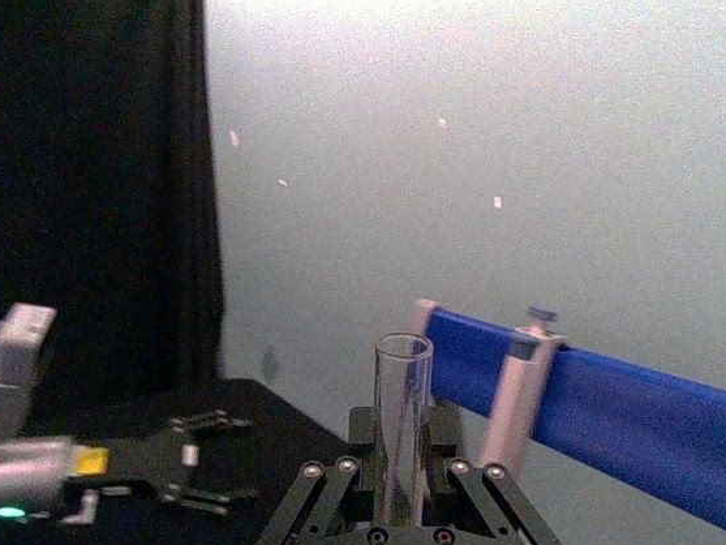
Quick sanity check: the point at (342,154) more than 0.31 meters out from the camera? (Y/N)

Y

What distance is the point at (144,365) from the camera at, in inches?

40.9

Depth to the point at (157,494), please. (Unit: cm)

42.0

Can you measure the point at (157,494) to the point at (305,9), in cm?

65.4

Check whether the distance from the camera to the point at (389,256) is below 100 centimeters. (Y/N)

Y

